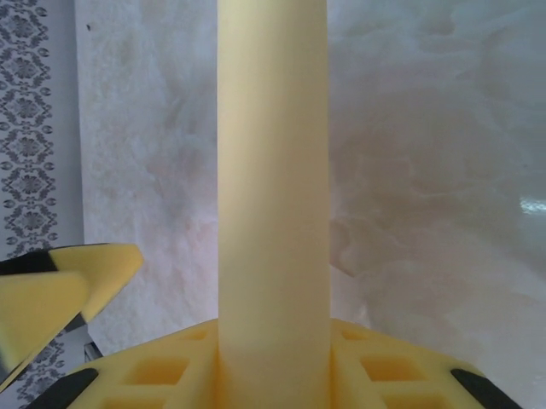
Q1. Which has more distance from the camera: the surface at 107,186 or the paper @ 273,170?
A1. The surface at 107,186

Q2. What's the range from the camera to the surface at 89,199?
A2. About 20.1 inches

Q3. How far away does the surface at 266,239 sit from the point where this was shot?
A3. About 2.7 inches

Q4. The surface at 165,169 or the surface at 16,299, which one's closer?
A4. The surface at 16,299

